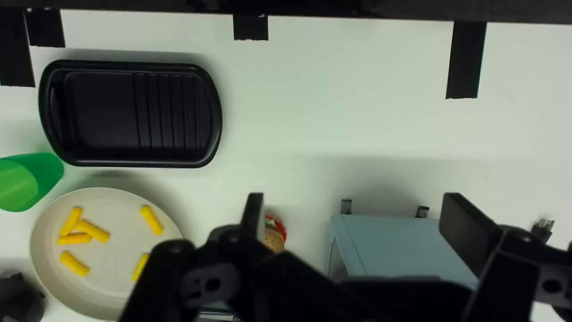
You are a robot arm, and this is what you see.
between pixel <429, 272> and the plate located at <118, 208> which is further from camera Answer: plate located at <118, 208>
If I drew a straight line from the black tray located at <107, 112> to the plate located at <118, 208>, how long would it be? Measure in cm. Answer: 15.8
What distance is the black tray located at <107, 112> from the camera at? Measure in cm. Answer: 49.6
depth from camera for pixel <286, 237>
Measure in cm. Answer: 55.9
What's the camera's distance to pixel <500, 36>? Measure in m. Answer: 0.487
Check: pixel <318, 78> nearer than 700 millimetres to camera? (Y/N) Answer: Y.
